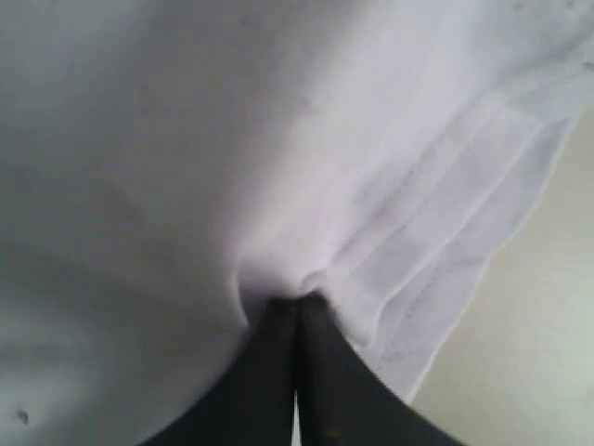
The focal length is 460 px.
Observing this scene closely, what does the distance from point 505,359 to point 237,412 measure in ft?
0.35

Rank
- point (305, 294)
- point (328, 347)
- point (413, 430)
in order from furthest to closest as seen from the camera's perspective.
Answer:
1. point (305, 294)
2. point (328, 347)
3. point (413, 430)

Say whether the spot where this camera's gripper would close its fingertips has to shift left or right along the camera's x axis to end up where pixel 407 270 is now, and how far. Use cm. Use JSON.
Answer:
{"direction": "right", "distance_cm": 3.2}

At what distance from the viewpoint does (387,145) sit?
12.0cm

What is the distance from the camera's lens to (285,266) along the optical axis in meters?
0.11

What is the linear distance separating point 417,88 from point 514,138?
0.03 metres

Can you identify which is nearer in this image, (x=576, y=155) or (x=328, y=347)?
(x=328, y=347)

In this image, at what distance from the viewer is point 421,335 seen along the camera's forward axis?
0.441 feet

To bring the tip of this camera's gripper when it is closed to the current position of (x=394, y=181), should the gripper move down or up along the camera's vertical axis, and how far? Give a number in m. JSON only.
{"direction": "up", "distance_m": 0.038}

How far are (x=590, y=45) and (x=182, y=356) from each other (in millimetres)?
131

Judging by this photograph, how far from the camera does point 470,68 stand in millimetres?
121

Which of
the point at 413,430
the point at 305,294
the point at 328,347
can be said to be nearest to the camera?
the point at 413,430

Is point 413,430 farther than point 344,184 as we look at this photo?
No

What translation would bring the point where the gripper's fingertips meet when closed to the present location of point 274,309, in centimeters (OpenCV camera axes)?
(-0.5, -0.7, -1.2)

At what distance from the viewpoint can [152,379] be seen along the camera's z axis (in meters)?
0.12

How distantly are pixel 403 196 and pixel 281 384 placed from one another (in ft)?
0.22

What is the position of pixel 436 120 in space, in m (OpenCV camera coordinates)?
(0.038, -0.023, 0.124)

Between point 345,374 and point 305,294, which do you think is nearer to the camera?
point 345,374

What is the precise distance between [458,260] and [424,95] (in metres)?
0.05

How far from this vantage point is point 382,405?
0.233ft

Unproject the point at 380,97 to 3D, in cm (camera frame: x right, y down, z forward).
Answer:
(2.1, -2.7, 11.4)

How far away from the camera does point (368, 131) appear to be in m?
0.12

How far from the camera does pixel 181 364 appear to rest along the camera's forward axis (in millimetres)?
116

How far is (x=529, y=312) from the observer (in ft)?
0.46

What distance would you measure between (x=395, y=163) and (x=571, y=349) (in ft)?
0.28

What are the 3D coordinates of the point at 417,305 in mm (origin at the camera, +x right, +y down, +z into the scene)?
(35, 29, 134)

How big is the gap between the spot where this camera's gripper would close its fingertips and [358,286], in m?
0.02
